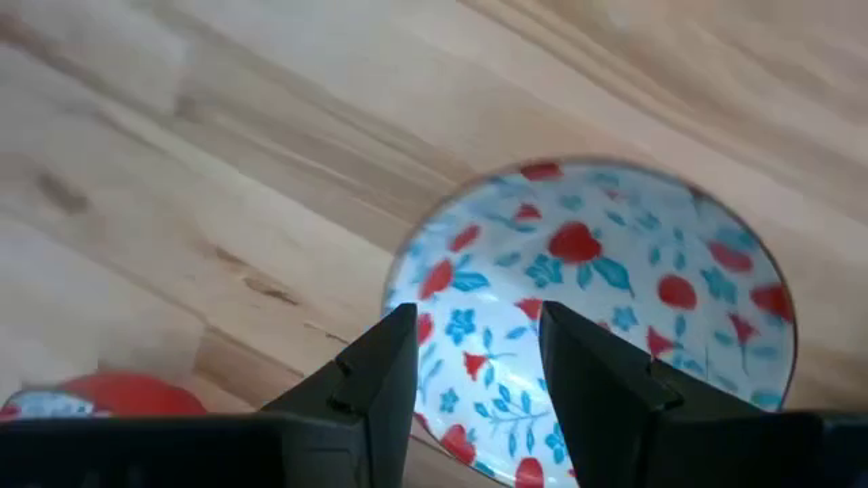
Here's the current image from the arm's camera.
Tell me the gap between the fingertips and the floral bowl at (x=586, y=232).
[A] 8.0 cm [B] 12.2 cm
A
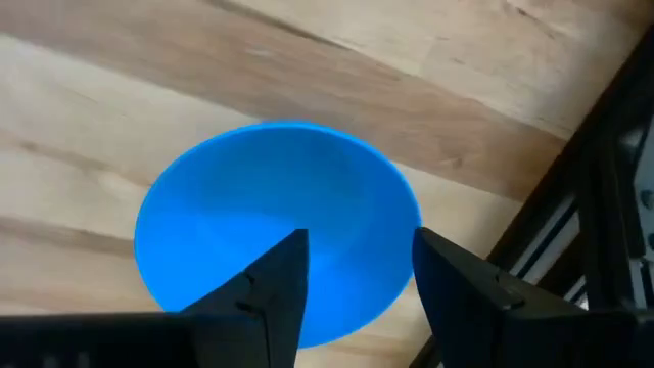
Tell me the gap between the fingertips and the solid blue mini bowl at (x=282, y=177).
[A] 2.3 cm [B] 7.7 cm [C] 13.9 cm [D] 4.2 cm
B
